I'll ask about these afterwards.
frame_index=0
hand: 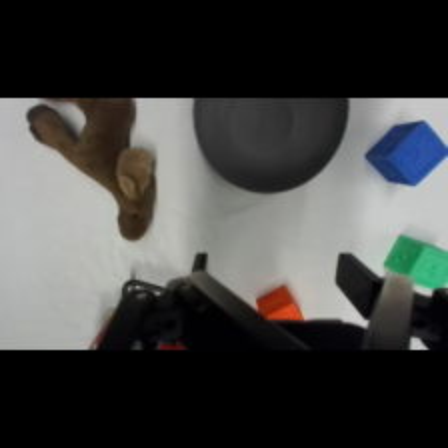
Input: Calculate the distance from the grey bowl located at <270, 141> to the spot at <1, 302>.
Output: 49.8 cm.
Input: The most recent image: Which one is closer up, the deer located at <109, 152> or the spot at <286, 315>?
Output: The deer located at <109, 152>.
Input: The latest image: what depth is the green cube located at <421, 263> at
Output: 33.3 cm.
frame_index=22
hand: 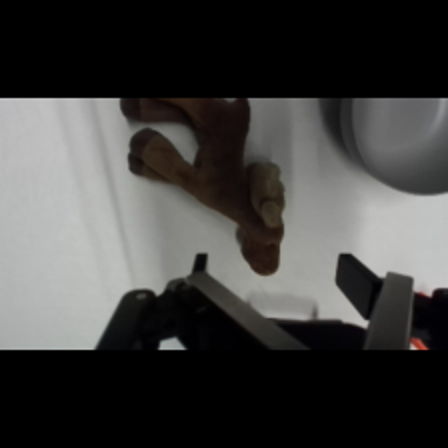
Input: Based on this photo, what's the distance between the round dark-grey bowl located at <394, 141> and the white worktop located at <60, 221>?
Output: 40.0 cm.
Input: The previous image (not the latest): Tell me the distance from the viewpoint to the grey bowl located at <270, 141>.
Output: 33.2 cm.
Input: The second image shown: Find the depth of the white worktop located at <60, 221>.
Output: 28.6 cm.
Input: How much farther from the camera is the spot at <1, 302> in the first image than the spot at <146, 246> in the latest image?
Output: 9.5 cm.
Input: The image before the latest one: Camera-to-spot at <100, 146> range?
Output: 28.8 cm.
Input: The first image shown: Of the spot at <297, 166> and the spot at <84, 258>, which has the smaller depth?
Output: The spot at <297, 166>.
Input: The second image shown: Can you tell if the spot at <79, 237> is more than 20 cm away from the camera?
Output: Yes.
